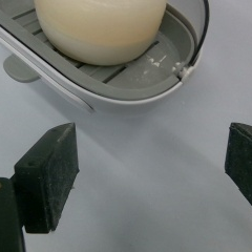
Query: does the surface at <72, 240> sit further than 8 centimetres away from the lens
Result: Yes
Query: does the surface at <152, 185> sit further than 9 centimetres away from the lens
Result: Yes
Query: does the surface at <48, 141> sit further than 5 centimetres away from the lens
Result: Yes
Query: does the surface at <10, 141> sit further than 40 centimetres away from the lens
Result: No
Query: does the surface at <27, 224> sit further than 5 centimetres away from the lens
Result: Yes
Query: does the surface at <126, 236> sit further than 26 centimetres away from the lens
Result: No
